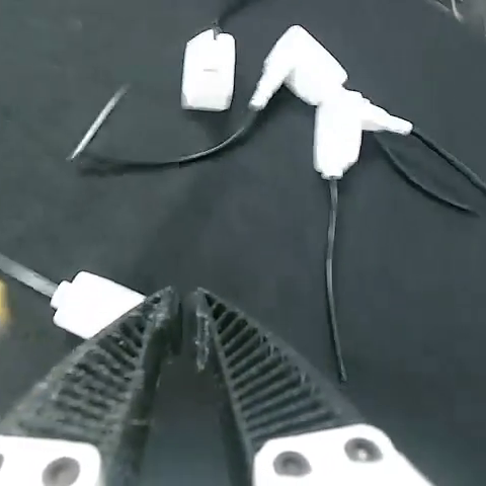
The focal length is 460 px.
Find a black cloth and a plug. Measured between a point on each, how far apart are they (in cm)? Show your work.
Black cloth: at (444, 304), depth ~ 29.2 cm
Plug: at (89, 303), depth ~ 24.3 cm
Offset in the image plane ~ 21.1 cm
Depth offset = 29.2 - 24.3 = 4.9 cm
Total distance = sqrt(offset in the image plane**2 + depth offset**2) = sqrt(21.1**2 + 4.9**2) = 21.7 cm
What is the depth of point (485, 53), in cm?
36.4
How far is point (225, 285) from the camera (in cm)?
27.6
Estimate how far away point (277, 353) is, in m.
0.105
